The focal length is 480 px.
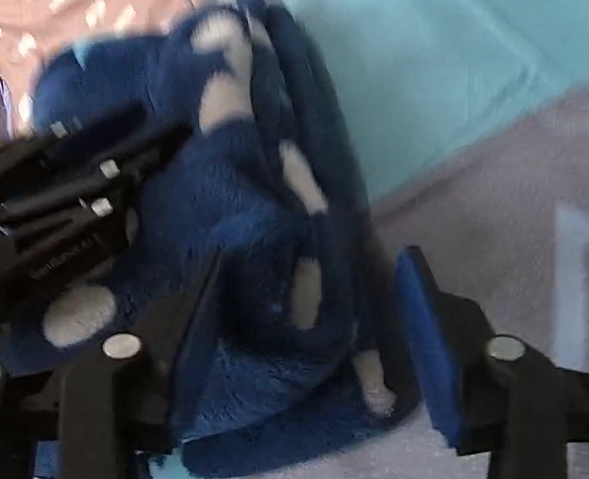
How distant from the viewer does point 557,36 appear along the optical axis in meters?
0.178

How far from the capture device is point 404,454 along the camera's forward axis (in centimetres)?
14.6

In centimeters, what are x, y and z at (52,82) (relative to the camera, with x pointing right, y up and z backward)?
(-16.4, 9.7, -27.9)

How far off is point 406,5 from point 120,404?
25.7cm

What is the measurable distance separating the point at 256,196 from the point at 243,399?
0.218 feet

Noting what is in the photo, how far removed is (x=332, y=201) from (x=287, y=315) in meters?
0.067

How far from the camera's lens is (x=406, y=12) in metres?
0.246

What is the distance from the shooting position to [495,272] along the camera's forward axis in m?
0.152

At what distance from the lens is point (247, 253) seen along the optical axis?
14.3 cm

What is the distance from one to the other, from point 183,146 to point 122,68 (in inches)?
4.11

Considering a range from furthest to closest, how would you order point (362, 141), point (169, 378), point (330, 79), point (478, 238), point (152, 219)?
point (330, 79) → point (362, 141) → point (152, 219) → point (478, 238) → point (169, 378)

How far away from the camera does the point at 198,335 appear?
95 mm

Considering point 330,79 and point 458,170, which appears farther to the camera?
point 330,79

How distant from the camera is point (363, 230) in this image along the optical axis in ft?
0.655

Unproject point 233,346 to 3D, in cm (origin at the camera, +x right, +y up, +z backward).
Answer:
(-1.8, -3.2, -13.9)

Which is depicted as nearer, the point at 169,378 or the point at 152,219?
the point at 169,378

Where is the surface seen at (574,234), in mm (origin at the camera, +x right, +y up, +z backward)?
(91, -2, -137)

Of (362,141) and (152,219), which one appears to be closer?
(152,219)

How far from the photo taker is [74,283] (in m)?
0.179

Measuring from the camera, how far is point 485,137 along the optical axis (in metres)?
0.177

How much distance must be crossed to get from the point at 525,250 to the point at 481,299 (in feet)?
0.072

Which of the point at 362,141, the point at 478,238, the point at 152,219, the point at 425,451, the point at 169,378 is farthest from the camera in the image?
the point at 362,141

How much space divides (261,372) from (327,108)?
15.3cm
